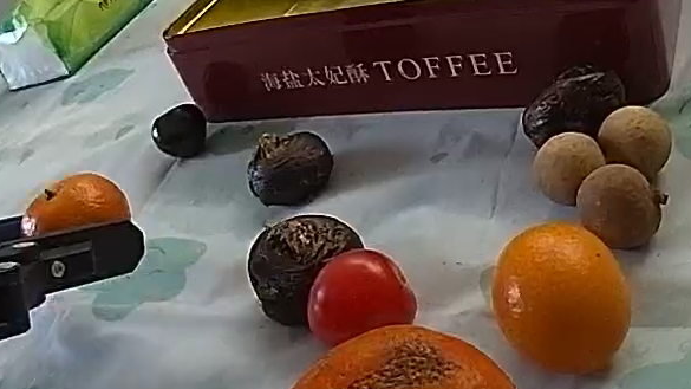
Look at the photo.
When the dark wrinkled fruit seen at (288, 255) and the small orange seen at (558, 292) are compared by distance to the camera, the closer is the small orange.
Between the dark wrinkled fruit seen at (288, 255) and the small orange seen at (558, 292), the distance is 9 cm.
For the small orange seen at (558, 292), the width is 4 cm.
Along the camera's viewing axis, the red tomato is 20 cm out.
